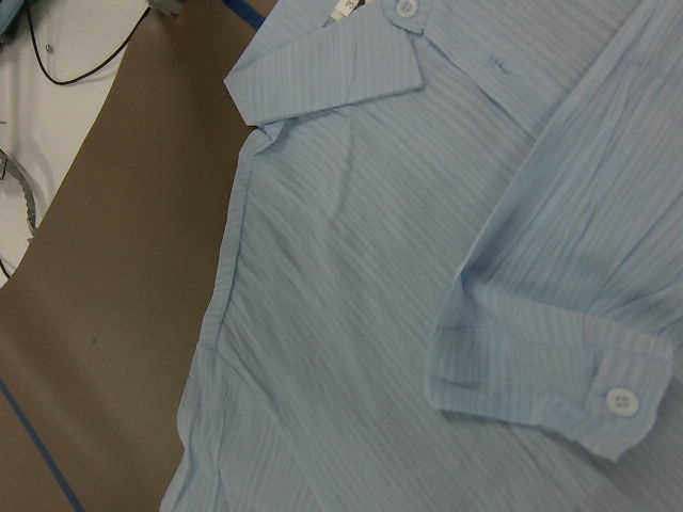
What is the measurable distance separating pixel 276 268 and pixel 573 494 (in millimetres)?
210

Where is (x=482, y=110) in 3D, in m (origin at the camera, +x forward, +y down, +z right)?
(0.269, -0.079, 0.076)

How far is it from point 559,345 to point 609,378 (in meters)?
0.03

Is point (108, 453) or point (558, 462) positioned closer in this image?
point (558, 462)

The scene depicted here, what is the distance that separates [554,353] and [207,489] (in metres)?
0.26

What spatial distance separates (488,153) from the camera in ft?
0.88

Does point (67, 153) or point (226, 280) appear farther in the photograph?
point (67, 153)

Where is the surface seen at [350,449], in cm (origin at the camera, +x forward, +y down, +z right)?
(30.3, 12.0, 0.5)

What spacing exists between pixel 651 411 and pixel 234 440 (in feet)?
0.83

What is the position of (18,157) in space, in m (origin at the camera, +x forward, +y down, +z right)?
(0.618, -0.122, -0.407)

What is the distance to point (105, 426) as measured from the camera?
40.0 cm

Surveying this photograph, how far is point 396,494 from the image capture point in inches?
11.38

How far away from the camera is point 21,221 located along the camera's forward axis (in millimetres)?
618

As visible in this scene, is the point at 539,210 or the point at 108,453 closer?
the point at 539,210

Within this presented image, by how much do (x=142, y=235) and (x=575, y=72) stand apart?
0.31m

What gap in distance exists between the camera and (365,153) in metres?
0.30

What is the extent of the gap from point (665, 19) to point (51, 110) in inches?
24.35

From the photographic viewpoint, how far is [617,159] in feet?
0.78

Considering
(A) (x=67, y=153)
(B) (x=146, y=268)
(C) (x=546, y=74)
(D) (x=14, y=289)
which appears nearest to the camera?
(C) (x=546, y=74)

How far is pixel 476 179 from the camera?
0.27 meters

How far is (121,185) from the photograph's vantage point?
39.1 centimetres

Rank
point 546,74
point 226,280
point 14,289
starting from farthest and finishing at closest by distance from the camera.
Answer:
point 14,289 > point 226,280 > point 546,74

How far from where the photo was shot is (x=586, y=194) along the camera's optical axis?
245 millimetres
